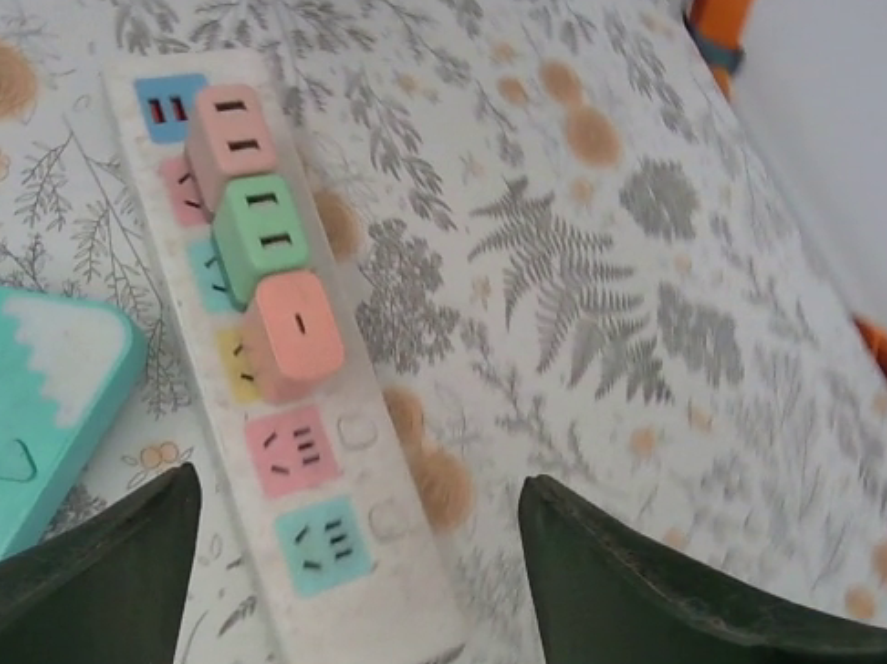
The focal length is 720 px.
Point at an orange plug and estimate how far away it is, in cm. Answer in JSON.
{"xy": [292, 325], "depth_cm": 27.5}
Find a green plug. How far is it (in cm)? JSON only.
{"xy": [269, 227], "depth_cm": 27.9}
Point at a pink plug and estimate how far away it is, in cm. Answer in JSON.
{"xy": [232, 135], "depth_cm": 28.4}
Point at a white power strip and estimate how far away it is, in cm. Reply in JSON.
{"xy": [300, 451], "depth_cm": 30.7}
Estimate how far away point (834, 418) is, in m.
0.45
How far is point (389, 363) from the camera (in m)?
0.36
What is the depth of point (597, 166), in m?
0.44
